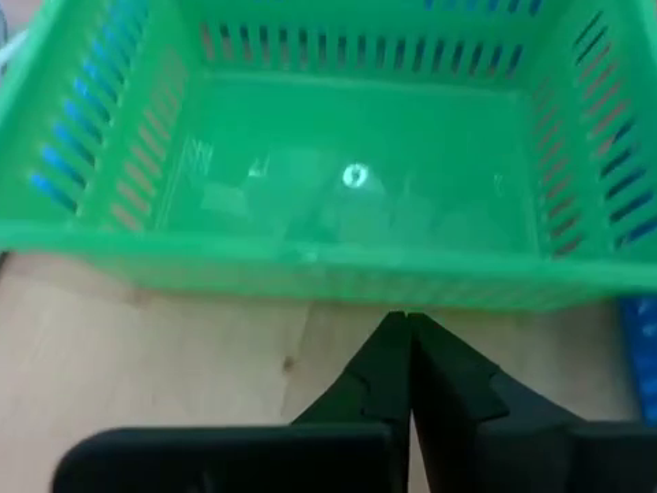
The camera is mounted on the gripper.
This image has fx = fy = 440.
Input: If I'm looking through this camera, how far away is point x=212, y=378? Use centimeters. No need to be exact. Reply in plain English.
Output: The distance between the lens and point x=212, y=378 is 13 cm.
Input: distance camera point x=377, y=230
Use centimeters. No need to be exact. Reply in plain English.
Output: Measured from the camera, point x=377, y=230 is 15 cm away.
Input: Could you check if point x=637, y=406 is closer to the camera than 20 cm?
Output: Yes.
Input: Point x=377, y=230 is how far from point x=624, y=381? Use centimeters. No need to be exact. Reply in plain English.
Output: The Euclidean distance from point x=624, y=381 to point x=377, y=230 measures 9 cm.
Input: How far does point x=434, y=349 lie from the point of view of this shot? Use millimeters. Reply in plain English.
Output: In camera coordinates, point x=434, y=349 has a depth of 81 mm.
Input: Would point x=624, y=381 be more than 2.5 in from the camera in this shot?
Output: Yes.
